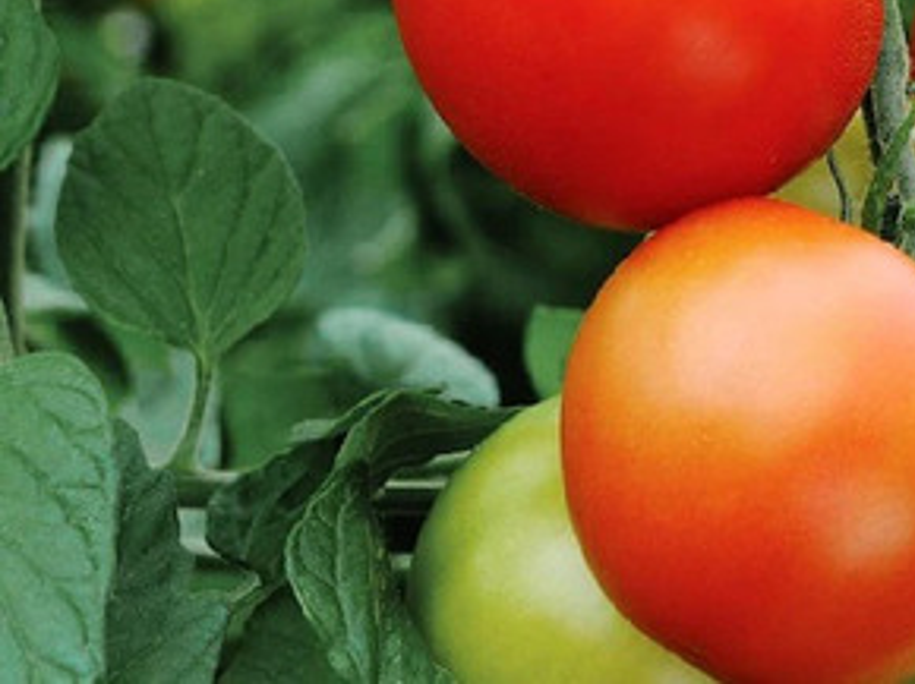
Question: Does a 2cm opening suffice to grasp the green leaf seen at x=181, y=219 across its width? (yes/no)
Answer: no

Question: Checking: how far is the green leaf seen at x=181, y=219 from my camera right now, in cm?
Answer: ~60.0cm

